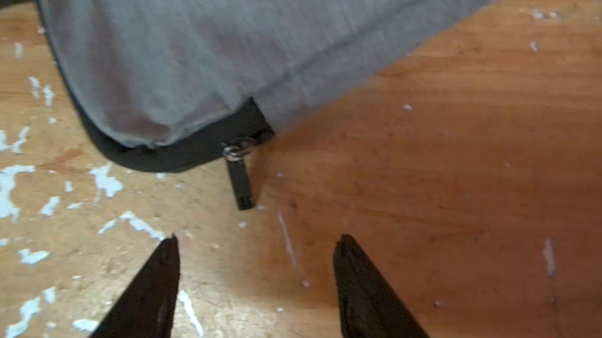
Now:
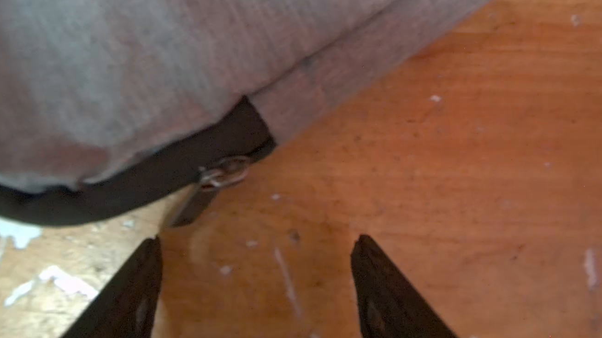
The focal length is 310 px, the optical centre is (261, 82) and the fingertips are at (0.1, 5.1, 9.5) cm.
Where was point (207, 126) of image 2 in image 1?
[227, 115]
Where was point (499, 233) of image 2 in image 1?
[462, 218]
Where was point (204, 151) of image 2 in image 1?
[225, 132]
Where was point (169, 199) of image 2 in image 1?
[204, 168]
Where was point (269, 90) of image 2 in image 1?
[266, 93]
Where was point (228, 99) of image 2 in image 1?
[240, 98]
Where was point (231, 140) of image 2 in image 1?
[242, 125]
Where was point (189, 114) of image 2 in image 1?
[216, 106]
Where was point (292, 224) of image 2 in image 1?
[291, 196]
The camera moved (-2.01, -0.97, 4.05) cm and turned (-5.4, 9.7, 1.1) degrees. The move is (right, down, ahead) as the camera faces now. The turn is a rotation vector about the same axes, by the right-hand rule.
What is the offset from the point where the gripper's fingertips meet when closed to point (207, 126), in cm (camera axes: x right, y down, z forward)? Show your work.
Same point in image 1: (227, 115)
Lens distortion: small
With the camera's turn undone = (227, 115) rotated by (5.4, -9.7, -1.1) degrees = (173, 87)
Parallax in y = 87 − 126 = -39 px
Pixels from centre = 87 − 82 = 5 px
Depth = (focal length × move down − pixels from centre × move ahead) / parallax = (310 × (-0.97) − 5 × 4.05) / (-39) = (-300.7 − 20.25) / (-39) = -320.95 / (-39) = 8.2 cm
Right of the camera = (x − centre x) × depth / focal length = (207 − 261) × 8.2 / 310 = -1.4 cm
Down from the camera = (y − centre y) × depth / focal length = (126 − 82) × 8.2 / 310 = 1.2 cm
From the fingertips = (right, down, depth) − fingertips = (-1.4, 1.2, 8.2) − (0.1, 5.1, 9.5) = (-1.5, -3.9, -1.3) cm
If I closed now, would that point be between the fingertips? no
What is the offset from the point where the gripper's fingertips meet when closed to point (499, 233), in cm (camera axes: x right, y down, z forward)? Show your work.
Same point in image 1: (462, 218)
Lens distortion: small
With the camera's turn undone = (462, 218) rotated by (5.4, -9.7, -1.1) degrees = (391, 172)
Parallax in x = 391 − 499 = -108 px
Pixels from centre = 391 − 261 = 130 px
Depth = (focal length × move right − pixels from centre × move ahead) / parallax = (310 × (-2.01) − 130 × 4.05) / (-108) = (-623.1 − 526.5) / (-108) = -1149.6 / (-108) = 10.6 cm
Right of the camera ≈ 8.2 cm
Down from the camera ≈ 4.8 cm
From the fingertips = (right, down, depth) − fingertips = (8.2, 4.8, 10.6) − (0.1, 5.1, 9.5) = (8.1, -0.3, 1.1) cm
If I closed now, would that point be between the fingertips? no
